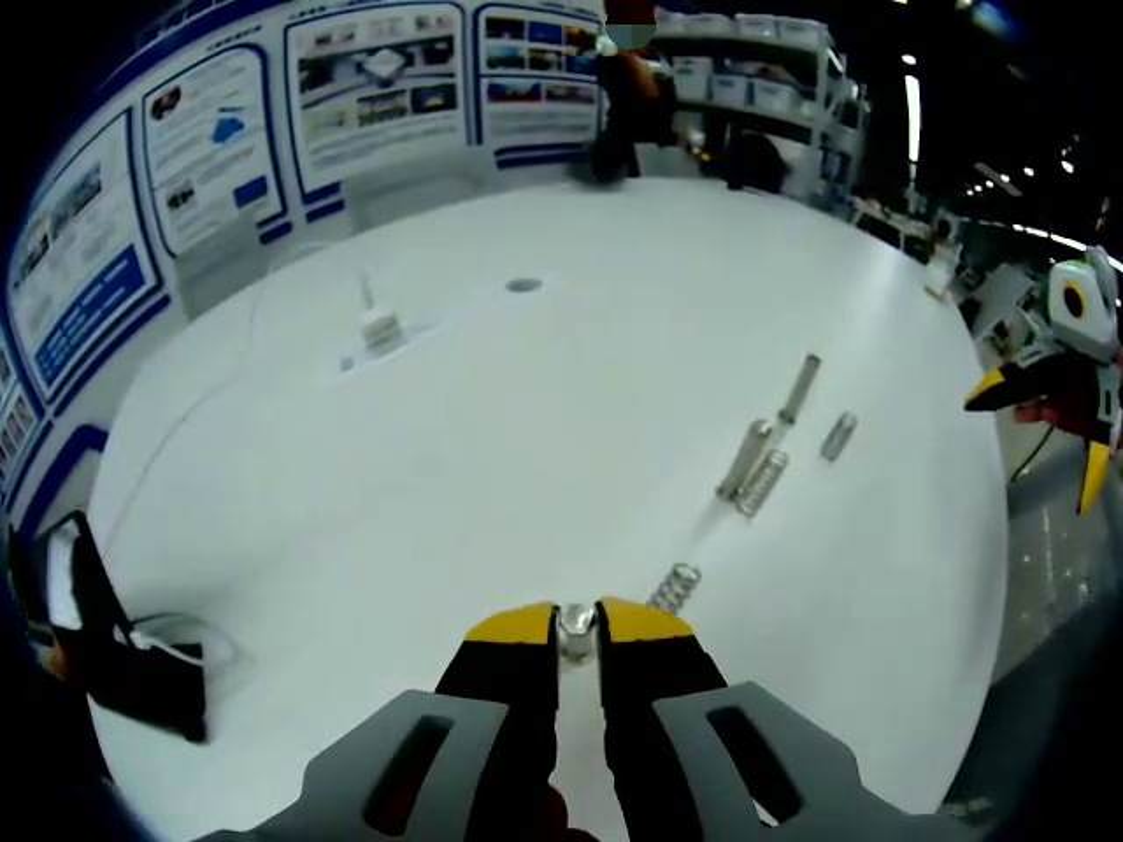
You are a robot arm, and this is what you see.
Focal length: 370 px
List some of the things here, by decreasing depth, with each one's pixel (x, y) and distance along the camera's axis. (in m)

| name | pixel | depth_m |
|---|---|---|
| metal spring | [767, 474] | 0.216 |
| metal spring | [681, 581] | 0.170 |

